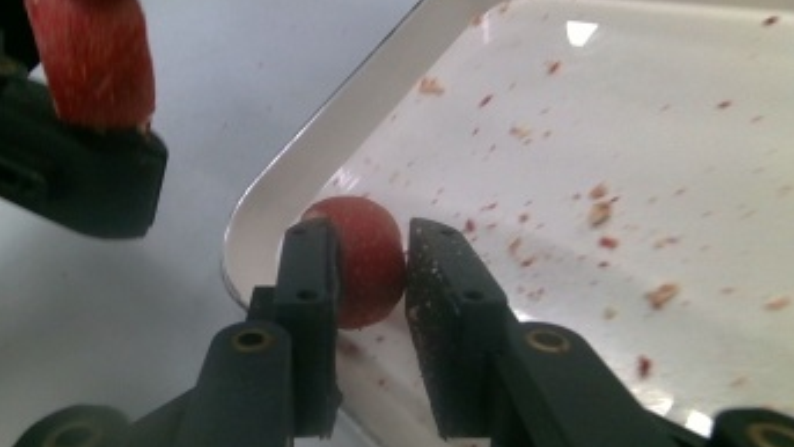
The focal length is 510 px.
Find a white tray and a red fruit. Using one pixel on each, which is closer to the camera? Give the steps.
White tray: pixel (584, 70), depth: about 14.1 cm
Red fruit: pixel (369, 239), depth: about 9.8 cm
Compare the depths: 9.8 < 14.1
Closer to the camera: red fruit
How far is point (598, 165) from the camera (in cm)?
12.3
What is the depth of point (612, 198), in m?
0.117
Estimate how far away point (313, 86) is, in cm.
20.4
